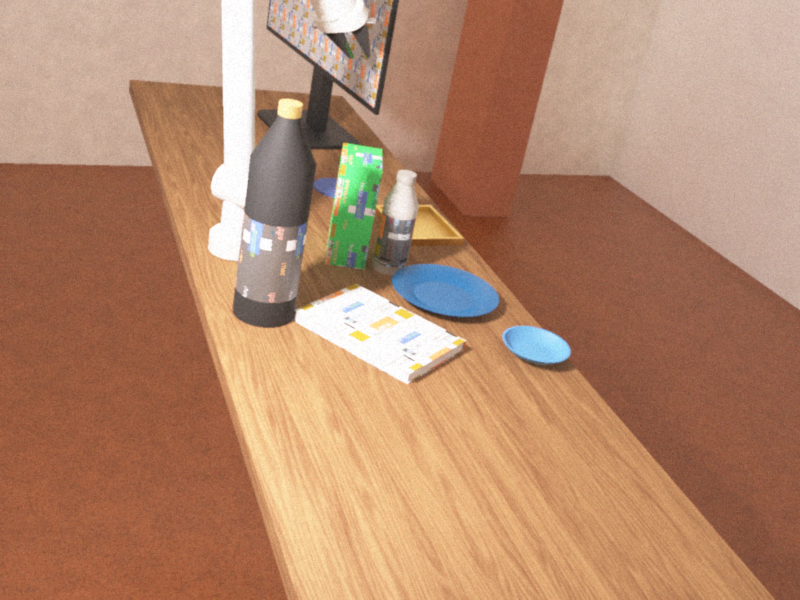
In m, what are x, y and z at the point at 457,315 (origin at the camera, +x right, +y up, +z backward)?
(0.086, -0.023, -1.455)

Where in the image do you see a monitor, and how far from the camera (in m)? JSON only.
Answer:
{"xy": [333, 66], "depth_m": 1.978}

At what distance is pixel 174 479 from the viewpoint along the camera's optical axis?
234.1cm

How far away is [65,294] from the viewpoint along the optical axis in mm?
3002

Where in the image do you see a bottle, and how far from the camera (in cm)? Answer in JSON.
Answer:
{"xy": [396, 225], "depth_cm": 153.1}

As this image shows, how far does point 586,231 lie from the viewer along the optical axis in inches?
167.80

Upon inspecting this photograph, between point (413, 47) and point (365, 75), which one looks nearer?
point (365, 75)

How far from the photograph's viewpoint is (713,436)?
2958 millimetres

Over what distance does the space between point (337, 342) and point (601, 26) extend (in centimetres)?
360.9

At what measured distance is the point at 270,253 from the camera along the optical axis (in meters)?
1.30

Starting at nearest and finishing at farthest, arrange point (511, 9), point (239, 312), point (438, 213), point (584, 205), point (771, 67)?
point (239, 312) → point (438, 213) → point (511, 9) → point (771, 67) → point (584, 205)

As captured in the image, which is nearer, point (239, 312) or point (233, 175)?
point (239, 312)

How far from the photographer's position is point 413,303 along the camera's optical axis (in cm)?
146.4

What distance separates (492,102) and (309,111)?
193.7cm

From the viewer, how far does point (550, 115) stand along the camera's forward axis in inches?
184.23

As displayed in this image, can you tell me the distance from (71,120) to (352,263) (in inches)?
103.22

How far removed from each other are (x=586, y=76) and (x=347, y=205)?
3.40 m

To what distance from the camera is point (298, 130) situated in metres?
1.25

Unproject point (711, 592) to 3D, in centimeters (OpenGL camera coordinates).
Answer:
(33.3, -31.2, -103.9)
